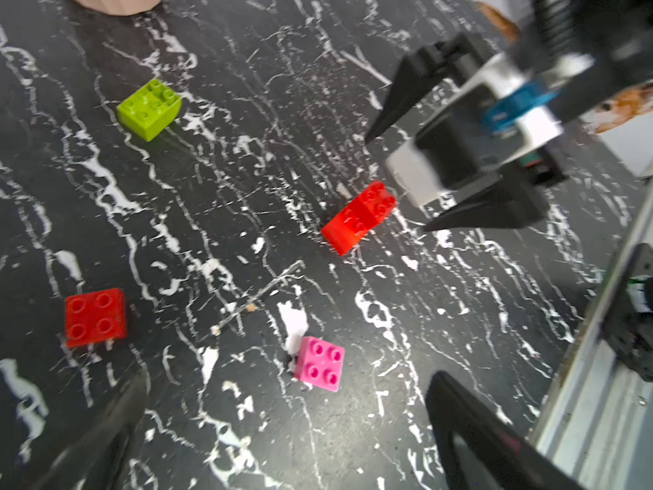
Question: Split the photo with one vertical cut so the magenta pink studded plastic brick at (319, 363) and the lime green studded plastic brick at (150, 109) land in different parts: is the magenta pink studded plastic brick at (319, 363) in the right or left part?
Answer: Right.

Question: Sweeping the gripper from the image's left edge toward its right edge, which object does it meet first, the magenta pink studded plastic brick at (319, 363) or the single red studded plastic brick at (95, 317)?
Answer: The single red studded plastic brick.

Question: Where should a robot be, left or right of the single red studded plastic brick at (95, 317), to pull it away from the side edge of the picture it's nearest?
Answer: Right.

